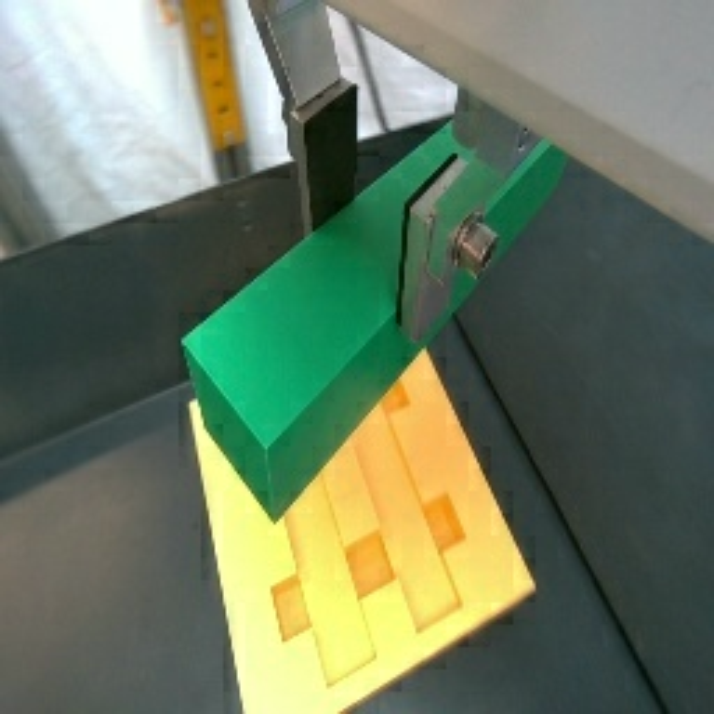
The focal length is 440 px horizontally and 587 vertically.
Q: What's the depth to the surface at x=514, y=352? (in mm) Just the number.
A: 459
Q: Where along the depth axis is the surface at x=54, y=110, counting from the camera? (in mm) Just the number.
A: 393
Q: Distance of the surface at x=548, y=369 from the lens? (in mm) Just the number.
A: 433
Q: How far back from the lens is the surface at x=606, y=578? (in mm) Just the number.
A: 381
Q: Is the surface at x=319, y=361 more than 60 mm from where the picture was taken? Reply YES or NO.
A: YES.
Q: Give the depth of the surface at x=361, y=171 relative to the camera. (in mm) Just the number.
A: 438
Q: Give me the depth of the surface at x=464, y=447. (in mm) Just the number.
A: 390
